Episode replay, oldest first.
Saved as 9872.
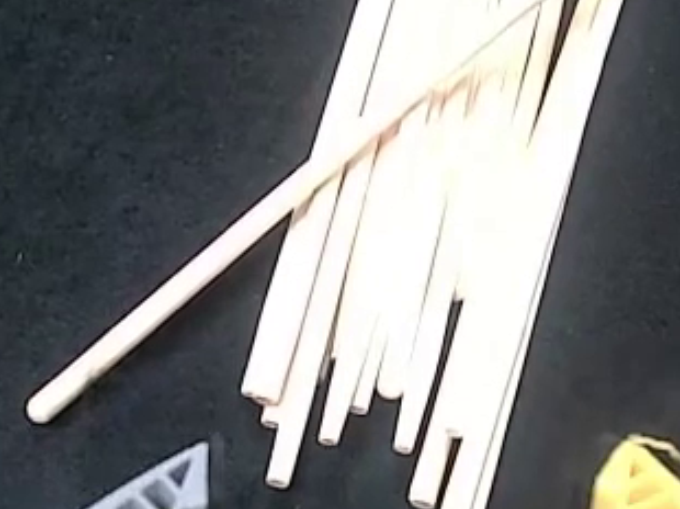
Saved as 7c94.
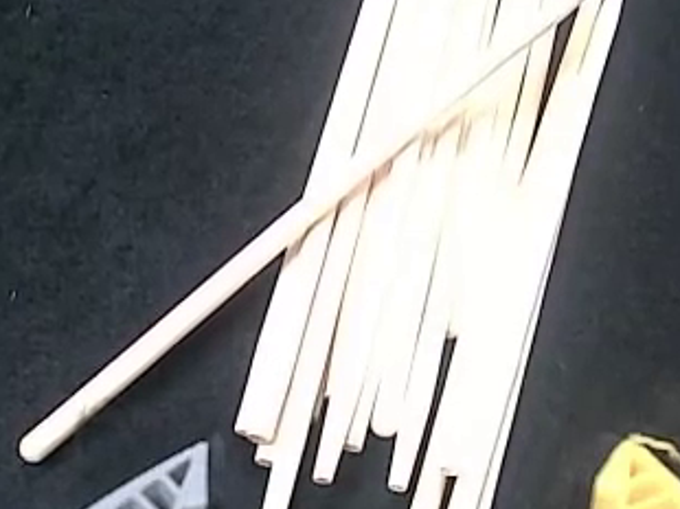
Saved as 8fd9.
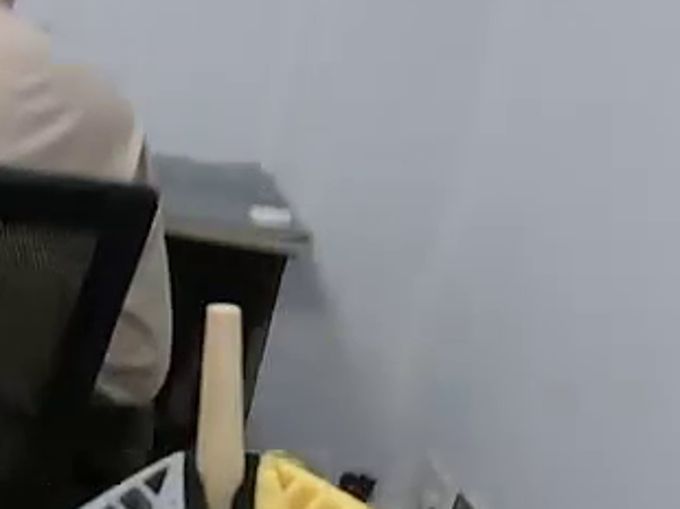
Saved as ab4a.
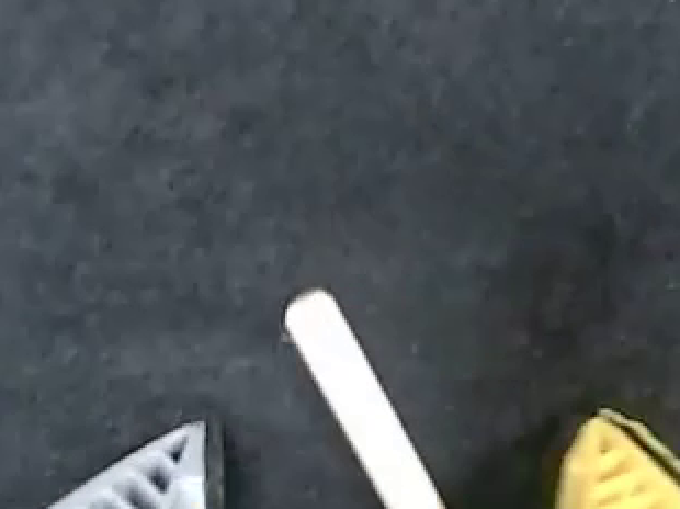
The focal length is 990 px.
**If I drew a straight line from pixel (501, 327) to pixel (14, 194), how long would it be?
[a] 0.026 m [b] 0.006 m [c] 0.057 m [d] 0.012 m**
[c] 0.057 m

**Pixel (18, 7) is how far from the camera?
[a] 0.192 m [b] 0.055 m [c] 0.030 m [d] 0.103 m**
[d] 0.103 m

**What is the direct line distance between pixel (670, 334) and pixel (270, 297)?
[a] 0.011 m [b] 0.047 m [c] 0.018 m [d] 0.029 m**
[b] 0.047 m

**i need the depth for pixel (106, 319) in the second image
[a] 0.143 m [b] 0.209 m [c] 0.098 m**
[b] 0.209 m

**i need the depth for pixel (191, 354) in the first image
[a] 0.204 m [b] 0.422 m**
[a] 0.204 m

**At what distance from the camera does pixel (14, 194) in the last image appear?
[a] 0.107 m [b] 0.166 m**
[a] 0.107 m

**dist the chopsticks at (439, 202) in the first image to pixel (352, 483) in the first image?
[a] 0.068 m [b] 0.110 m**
[a] 0.068 m

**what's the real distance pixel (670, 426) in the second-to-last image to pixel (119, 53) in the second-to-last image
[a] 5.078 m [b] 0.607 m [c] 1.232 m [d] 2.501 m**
[c] 1.232 m

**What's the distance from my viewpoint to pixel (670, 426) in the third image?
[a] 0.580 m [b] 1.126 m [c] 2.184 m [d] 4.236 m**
[b] 1.126 m

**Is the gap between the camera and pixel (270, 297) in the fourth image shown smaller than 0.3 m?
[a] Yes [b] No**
[a] Yes

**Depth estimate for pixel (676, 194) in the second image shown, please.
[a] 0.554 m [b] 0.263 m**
[b] 0.263 m

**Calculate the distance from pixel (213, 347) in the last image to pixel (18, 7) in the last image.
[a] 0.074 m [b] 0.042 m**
[b] 0.042 m

